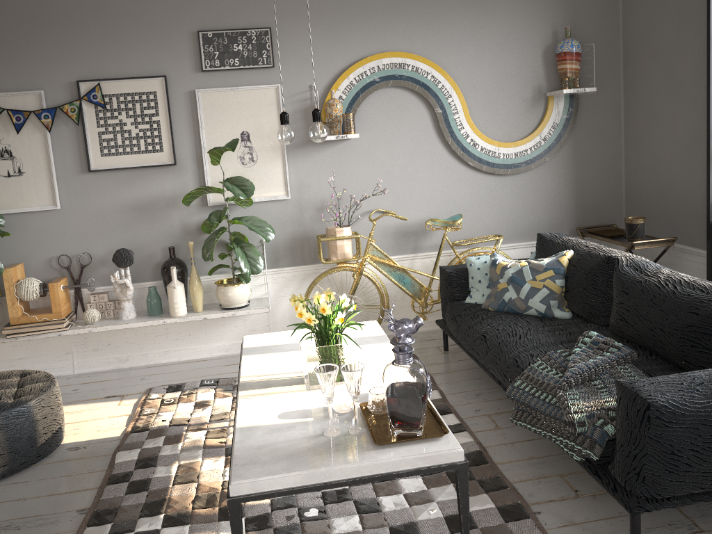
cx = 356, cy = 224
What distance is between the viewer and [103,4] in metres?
4.07

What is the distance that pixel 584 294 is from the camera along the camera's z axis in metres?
3.30

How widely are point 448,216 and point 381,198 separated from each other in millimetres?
529

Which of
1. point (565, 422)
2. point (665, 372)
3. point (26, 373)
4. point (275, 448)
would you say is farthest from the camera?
point (26, 373)

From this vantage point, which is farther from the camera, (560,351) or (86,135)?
(86,135)

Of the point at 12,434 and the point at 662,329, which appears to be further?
the point at 12,434

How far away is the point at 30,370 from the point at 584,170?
3992 millimetres

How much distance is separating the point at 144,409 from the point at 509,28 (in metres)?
3.56

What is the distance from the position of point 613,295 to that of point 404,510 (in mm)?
1454

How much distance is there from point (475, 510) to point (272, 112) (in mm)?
2894

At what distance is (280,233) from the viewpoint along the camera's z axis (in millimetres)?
4435

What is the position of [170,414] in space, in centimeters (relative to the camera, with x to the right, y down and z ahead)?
(-104, 107, 346)

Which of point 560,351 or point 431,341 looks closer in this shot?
point 560,351

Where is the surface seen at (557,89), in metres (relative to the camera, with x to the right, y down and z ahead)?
(1.51, -1.02, 4.62)

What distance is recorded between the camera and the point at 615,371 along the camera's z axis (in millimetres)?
2487

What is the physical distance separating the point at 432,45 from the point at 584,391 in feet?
9.33

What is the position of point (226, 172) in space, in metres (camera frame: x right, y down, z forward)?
(-0.91, -0.37, 4.30)

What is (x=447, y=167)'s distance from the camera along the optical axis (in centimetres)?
457

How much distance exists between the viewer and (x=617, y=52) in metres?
4.66

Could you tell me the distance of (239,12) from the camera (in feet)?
13.8

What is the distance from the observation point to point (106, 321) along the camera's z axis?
4.14 metres

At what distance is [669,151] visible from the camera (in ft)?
13.9

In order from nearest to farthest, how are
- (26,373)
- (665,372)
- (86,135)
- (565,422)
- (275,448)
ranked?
(275,448) → (565,422) → (665,372) → (26,373) → (86,135)
